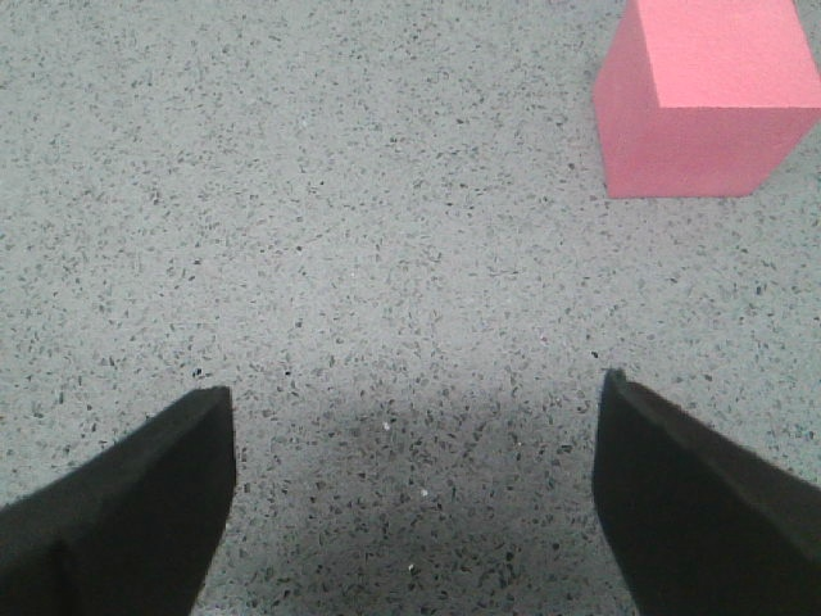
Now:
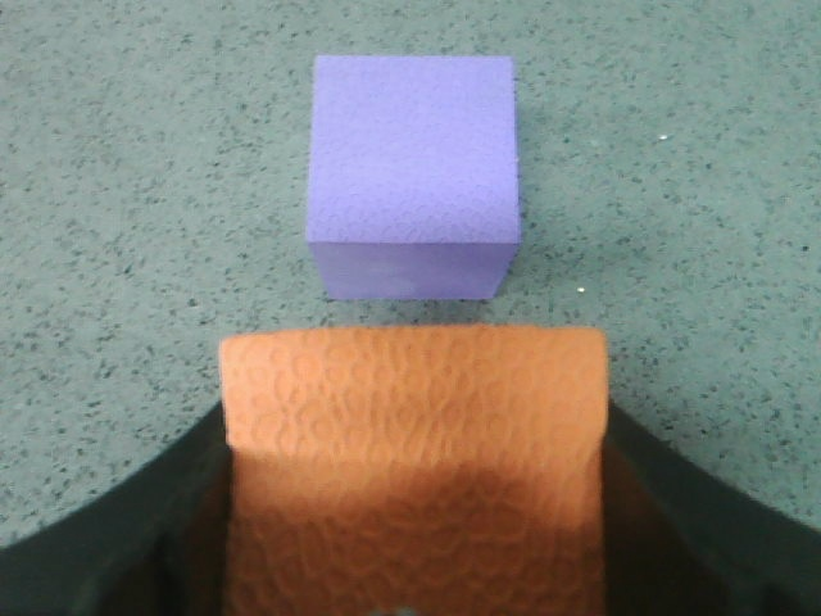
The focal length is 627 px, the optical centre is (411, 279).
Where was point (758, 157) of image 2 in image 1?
out of view
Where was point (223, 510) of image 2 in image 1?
on the gripper
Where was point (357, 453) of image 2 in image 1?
out of view
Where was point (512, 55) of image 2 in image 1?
out of view
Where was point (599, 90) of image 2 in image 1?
out of view
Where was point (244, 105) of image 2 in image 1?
out of view
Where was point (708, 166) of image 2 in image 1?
out of view
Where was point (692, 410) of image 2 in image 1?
out of view
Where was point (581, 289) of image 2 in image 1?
out of view
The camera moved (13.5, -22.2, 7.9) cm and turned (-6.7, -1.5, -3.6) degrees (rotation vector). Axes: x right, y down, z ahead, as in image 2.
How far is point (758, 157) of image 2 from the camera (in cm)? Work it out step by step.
Match in image 1: out of view, so can't triangulate
Depth ~ 24.8 cm
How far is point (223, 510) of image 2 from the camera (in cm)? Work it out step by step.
Match in image 1: it moves with the camera, so can't triangulate
Depth ~ 8.8 cm
